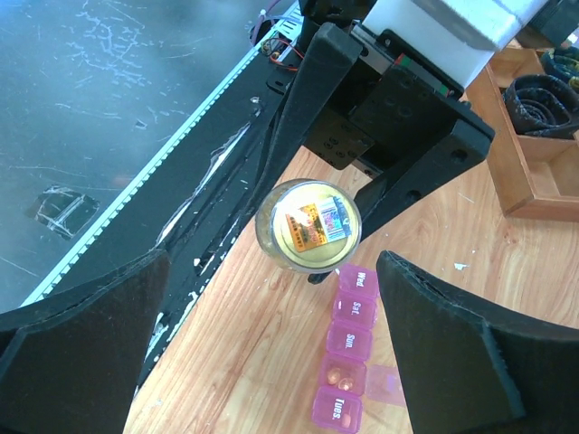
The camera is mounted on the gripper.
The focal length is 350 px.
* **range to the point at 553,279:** 395 mm
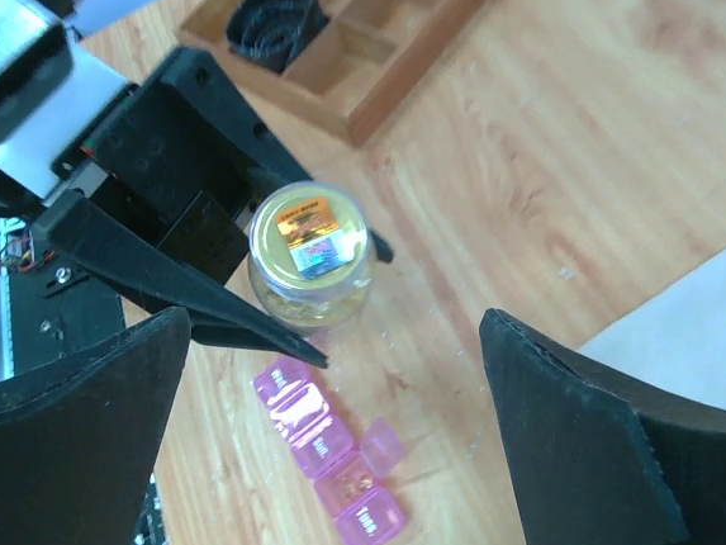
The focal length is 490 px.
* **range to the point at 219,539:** 354 mm
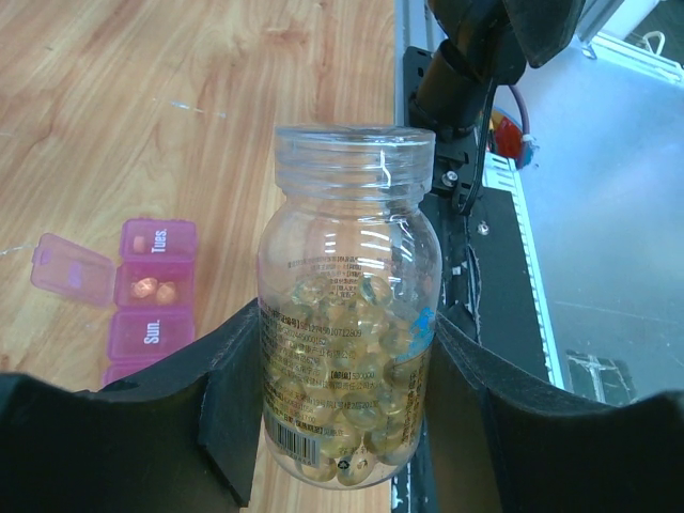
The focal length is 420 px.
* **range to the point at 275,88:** 364 mm
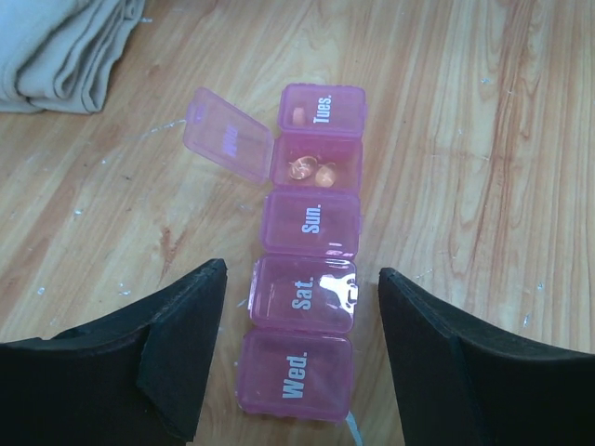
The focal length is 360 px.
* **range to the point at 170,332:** 86 mm
